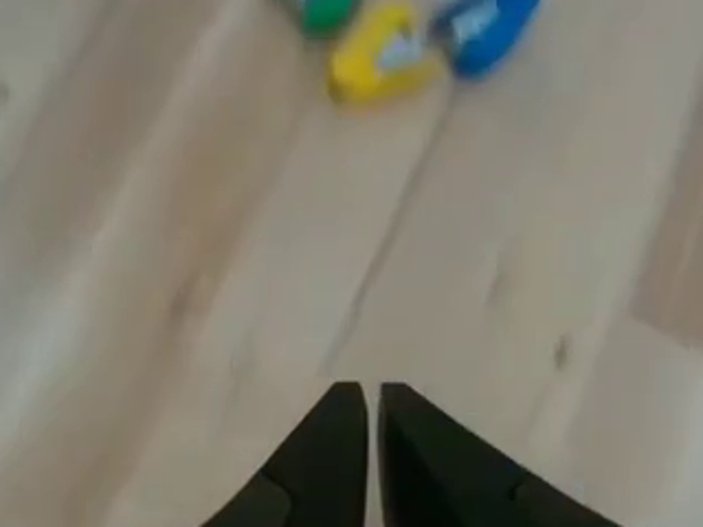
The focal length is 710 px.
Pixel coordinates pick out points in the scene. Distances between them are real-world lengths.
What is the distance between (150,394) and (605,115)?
20.2 centimetres

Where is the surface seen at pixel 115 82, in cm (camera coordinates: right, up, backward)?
(-8.1, 6.2, -24.1)

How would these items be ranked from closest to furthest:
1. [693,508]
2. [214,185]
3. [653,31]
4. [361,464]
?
[361,464] < [214,185] < [693,508] < [653,31]

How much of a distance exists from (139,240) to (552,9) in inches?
7.26

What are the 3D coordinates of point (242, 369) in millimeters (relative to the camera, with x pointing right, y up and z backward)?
(-37, -36, -235)

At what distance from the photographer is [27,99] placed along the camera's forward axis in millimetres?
232

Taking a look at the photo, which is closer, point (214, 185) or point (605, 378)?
point (214, 185)

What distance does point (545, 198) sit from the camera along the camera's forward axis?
0.899 ft

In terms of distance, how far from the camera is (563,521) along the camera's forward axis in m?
0.07

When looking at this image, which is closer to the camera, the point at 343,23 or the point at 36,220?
the point at 36,220

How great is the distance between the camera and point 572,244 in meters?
0.27

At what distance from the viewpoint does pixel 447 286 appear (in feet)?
0.85

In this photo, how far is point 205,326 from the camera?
0.23m

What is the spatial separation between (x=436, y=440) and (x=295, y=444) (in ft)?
0.06

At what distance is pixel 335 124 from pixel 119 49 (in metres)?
0.08

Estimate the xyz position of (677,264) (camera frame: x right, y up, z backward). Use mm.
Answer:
(126, -1, -283)

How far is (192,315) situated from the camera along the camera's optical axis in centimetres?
23.4

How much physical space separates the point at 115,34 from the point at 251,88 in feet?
0.17

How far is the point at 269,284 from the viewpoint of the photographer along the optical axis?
0.794 ft

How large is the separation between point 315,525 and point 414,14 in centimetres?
24.3

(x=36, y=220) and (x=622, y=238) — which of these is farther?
(x=622, y=238)

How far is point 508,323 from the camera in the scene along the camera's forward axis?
261 mm

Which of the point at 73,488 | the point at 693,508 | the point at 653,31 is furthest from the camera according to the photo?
the point at 653,31
